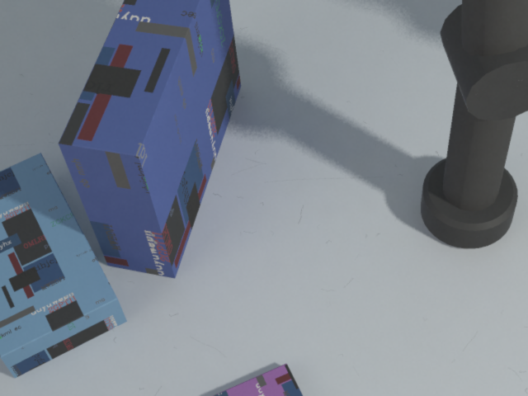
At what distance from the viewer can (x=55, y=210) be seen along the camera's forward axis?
77.7cm

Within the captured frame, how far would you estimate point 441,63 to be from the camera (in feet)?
2.909

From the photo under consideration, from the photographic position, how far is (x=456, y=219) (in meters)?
0.749

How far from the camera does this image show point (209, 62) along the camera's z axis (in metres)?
0.770

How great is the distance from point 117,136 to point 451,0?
426 millimetres

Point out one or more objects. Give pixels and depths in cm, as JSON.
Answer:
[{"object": "box", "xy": [46, 272], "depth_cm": 74.4}]

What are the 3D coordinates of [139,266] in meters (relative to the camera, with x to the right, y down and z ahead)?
(-0.101, 0.056, 0.775)

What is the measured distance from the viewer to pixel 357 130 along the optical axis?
2.788 feet

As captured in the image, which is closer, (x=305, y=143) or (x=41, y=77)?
(x=305, y=143)

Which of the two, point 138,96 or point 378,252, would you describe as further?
point 378,252

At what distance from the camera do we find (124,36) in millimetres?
704

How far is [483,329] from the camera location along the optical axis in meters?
0.732

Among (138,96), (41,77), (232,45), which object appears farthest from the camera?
(41,77)

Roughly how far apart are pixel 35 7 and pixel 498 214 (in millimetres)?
512

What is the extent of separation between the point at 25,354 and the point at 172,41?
0.847 feet

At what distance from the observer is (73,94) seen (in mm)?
898

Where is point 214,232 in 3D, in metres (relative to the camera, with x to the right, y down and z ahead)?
(-0.041, 0.029, 0.800)

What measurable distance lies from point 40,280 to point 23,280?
0.046 ft
